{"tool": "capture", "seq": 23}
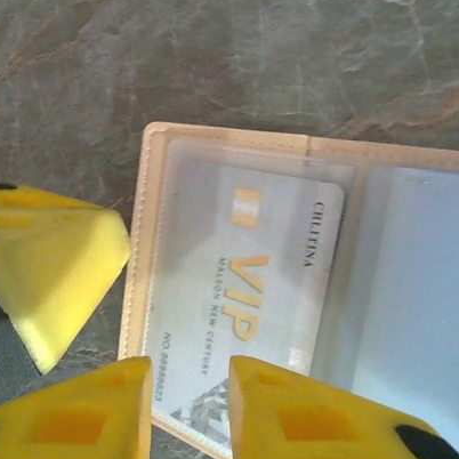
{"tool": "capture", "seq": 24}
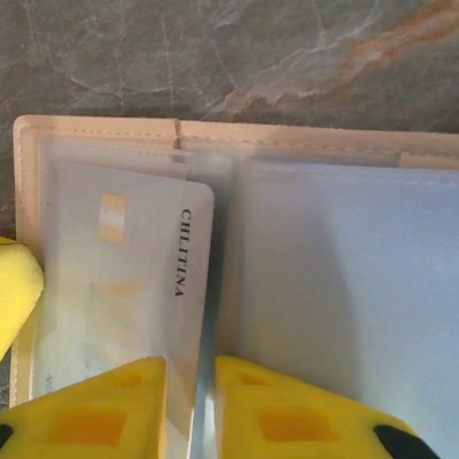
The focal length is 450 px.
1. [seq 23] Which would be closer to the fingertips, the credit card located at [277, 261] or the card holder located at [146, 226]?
My pick is the credit card.
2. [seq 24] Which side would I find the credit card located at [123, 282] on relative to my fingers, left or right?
The credit card located at [123, 282]? left.
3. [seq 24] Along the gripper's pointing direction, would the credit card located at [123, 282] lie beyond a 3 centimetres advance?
no
